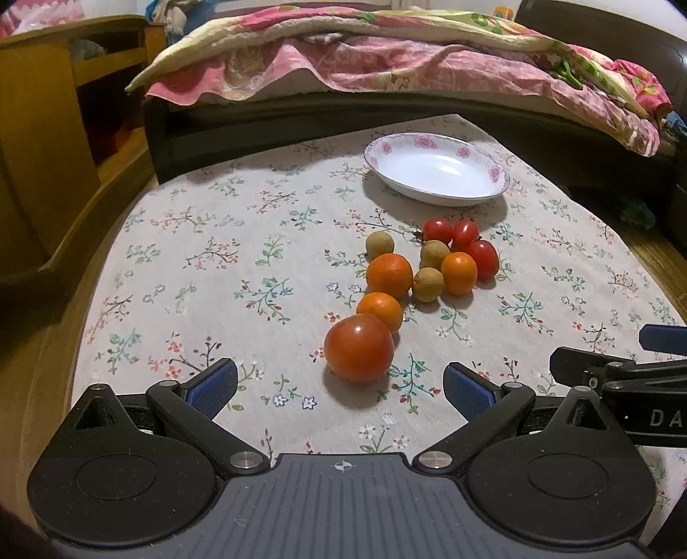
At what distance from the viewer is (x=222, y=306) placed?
241 mm

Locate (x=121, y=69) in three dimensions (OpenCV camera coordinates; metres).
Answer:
(-0.748, -0.743, 0.681)

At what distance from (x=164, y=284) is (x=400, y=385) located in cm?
21.6

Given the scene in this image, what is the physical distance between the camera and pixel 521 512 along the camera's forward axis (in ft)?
0.13

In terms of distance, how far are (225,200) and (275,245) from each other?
0.367 ft

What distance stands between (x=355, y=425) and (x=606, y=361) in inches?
5.65

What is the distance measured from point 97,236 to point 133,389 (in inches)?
29.36

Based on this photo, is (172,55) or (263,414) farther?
(172,55)

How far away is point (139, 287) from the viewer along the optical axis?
0.25 m

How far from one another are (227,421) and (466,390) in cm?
14.3

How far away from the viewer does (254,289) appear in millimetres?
256

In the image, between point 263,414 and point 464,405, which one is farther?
point 263,414

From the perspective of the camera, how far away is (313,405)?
0.629 feet

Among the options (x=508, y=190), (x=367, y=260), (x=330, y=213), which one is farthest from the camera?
(x=508, y=190)

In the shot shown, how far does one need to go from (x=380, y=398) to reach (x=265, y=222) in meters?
0.21

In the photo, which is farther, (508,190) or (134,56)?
(134,56)

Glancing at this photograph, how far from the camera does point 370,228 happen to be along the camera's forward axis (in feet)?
1.04

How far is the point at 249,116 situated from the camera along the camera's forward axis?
1.350 feet

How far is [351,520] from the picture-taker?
0.04 meters

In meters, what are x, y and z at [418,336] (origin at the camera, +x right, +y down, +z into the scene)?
(0.055, 0.033, 0.230)

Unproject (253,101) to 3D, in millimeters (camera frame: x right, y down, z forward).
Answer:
(-135, -281, 403)

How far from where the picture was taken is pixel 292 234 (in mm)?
308

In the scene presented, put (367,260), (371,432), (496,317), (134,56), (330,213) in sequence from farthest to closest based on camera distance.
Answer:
(134,56), (330,213), (367,260), (496,317), (371,432)
